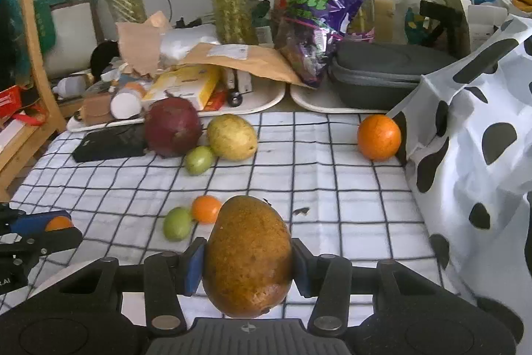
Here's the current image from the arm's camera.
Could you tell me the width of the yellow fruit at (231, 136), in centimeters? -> 5.3
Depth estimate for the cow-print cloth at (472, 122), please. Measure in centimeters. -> 20.0
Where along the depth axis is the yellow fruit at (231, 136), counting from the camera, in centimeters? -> 29.7
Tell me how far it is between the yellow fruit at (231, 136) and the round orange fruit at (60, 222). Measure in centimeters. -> 19.5
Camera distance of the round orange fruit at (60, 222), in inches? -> 7.4
